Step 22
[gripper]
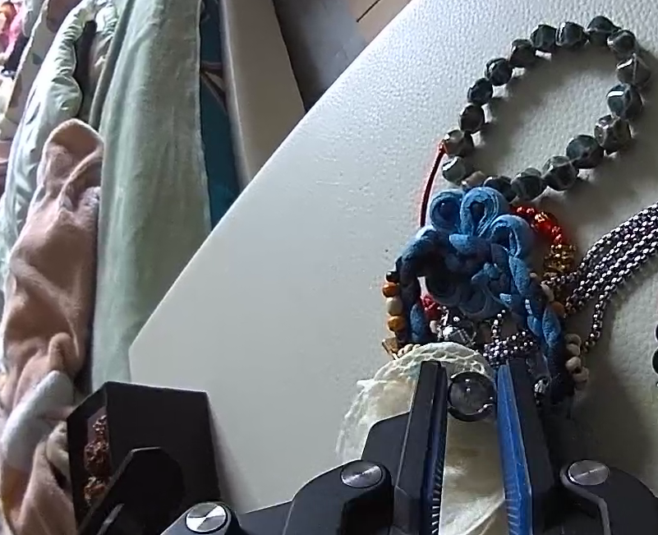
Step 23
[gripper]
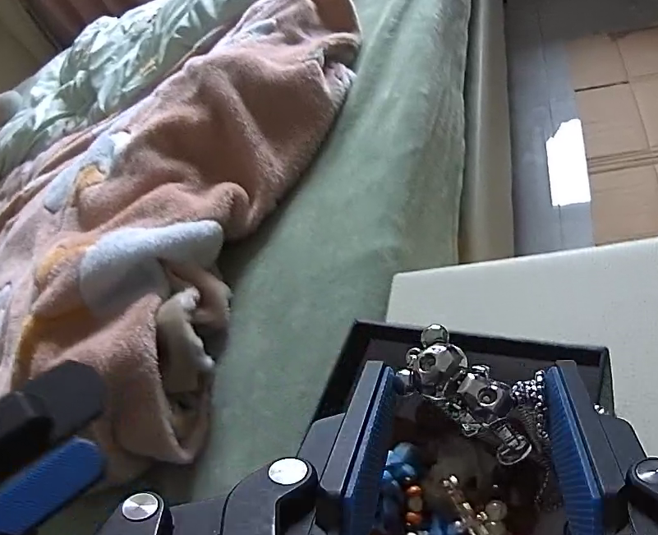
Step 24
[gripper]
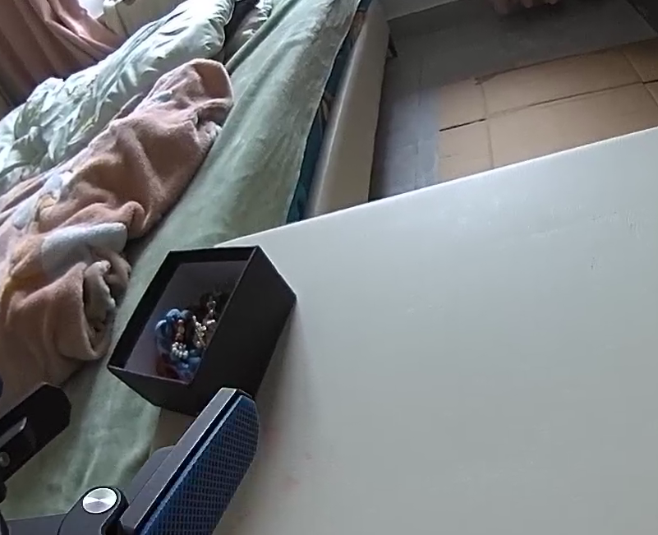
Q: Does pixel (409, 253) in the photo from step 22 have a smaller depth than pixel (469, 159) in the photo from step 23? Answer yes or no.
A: Yes
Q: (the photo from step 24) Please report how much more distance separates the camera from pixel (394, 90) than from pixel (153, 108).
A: About 82.3 cm
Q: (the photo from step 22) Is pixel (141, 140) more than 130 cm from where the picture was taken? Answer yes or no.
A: No
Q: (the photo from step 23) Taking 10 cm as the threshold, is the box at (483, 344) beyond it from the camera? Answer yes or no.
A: Yes
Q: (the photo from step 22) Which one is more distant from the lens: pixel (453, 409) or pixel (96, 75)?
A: Pixel (96, 75)
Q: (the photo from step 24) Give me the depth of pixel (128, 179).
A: About 61.7 cm
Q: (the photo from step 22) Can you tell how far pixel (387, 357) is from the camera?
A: About 17.4 cm
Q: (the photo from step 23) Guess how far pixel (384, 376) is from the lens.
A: About 11.5 cm
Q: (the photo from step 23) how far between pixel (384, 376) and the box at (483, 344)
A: About 7.8 cm
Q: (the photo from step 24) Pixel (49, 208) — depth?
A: About 61.3 cm
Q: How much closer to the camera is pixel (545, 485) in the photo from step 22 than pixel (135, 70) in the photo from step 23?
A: 73.7 cm
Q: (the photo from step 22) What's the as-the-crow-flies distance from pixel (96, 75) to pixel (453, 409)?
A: About 89.6 cm
